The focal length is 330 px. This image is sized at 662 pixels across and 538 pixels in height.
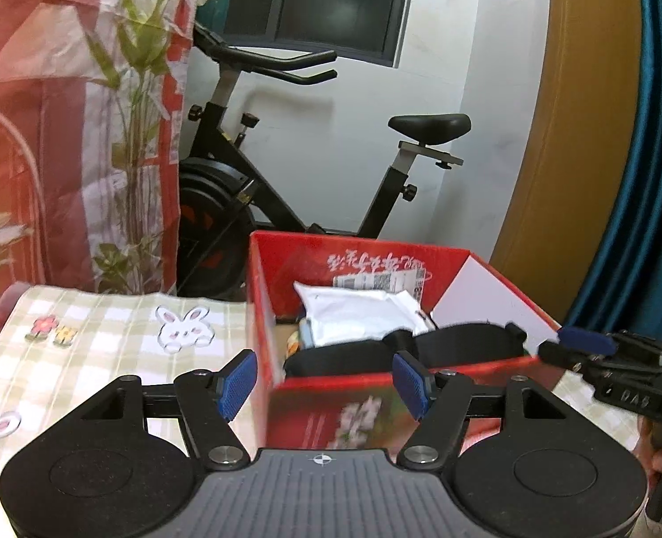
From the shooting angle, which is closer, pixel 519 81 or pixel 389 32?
pixel 519 81

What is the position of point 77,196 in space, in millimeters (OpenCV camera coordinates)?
(-452, -134, 457)

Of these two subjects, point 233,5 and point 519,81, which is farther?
point 233,5

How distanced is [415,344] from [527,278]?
614 millimetres

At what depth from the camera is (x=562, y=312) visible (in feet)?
2.570

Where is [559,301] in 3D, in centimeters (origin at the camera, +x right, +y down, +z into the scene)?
(64.2, 8.6, 76.8)

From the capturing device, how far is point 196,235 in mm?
1026

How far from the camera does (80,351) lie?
0.297 metres

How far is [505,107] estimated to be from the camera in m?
0.814

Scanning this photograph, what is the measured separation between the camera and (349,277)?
0.419m

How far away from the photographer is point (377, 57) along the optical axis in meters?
1.114

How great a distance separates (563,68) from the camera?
0.508m

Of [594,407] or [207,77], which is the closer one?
[594,407]

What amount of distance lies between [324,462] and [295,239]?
1.091ft

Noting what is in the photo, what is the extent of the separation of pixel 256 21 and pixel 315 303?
134.1cm

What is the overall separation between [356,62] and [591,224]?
956 mm

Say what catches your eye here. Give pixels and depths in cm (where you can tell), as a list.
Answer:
- black exercise bike (268, 195): 100.2 cm
- blue curtain (640, 200)
- green-checked tablecloth (107, 338): 33.1 cm
- white soft pouch (360, 316): 35.6 cm
- red cardboard box (342, 415): 20.0 cm

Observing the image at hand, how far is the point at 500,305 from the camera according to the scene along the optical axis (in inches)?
14.78
